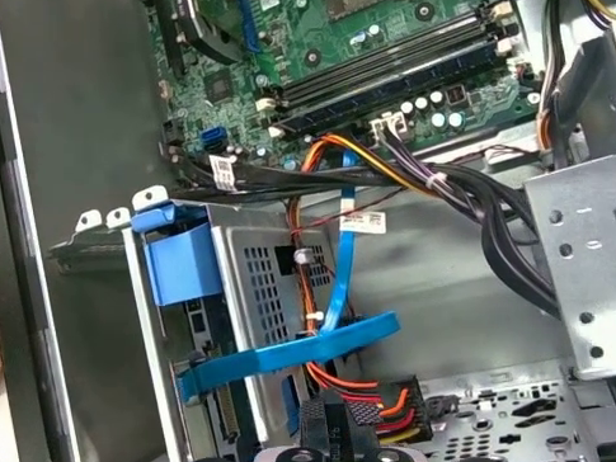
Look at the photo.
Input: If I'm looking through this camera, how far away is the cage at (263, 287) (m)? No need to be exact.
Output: Roughly 0.23 m.
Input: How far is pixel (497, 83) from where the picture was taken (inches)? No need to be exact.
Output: Roughly 12 in.
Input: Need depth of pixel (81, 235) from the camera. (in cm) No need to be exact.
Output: Roughly 23 cm.
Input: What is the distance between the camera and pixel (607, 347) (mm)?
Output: Roughly 143 mm.
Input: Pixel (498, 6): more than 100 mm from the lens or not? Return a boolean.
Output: True
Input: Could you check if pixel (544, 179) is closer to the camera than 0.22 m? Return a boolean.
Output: True
